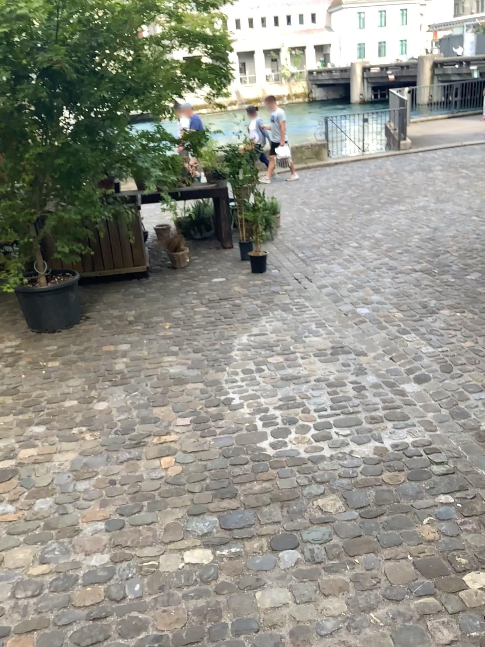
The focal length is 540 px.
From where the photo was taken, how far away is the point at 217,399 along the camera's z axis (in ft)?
10.5

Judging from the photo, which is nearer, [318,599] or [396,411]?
[318,599]

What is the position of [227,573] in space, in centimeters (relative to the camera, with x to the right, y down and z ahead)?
(-5, 92, 193)

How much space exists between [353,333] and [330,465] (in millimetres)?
1609

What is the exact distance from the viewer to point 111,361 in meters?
3.80

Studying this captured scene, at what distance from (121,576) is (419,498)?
1230 mm

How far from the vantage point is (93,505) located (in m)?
2.33

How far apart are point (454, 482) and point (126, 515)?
1411 mm

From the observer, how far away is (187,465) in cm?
258

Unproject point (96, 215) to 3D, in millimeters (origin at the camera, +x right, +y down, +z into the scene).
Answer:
(-1111, -776, 4129)

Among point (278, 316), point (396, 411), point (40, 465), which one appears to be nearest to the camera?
point (40, 465)

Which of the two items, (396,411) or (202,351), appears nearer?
(396,411)

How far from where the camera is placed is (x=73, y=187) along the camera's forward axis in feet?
13.6

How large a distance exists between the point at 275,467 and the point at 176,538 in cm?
60

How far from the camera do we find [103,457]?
2.69 m

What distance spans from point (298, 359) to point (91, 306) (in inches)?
89.2

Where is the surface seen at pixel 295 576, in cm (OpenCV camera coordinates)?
(19, 92, 191)

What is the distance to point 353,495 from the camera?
2295 millimetres

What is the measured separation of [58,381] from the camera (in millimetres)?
3551

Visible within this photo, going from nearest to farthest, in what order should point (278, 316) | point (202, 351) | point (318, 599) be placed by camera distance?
point (318, 599)
point (202, 351)
point (278, 316)

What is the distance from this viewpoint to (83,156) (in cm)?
389

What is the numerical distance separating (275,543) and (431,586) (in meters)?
0.57
